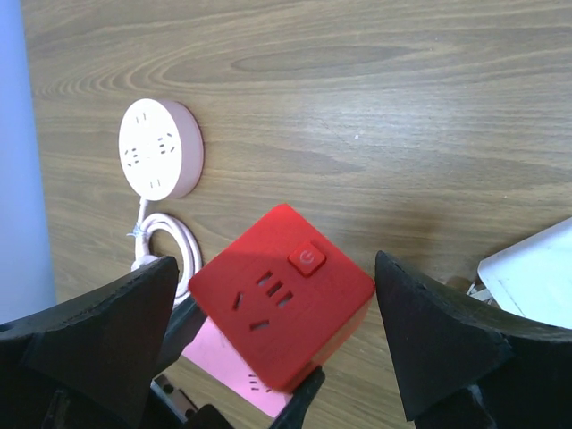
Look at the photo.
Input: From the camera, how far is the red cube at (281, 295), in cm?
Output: 14.2
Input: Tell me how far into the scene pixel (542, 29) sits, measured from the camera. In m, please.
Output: 0.189
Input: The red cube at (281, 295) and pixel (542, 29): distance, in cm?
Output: 19.9
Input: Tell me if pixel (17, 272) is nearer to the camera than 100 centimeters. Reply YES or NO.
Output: YES
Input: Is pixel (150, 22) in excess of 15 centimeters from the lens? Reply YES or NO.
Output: YES
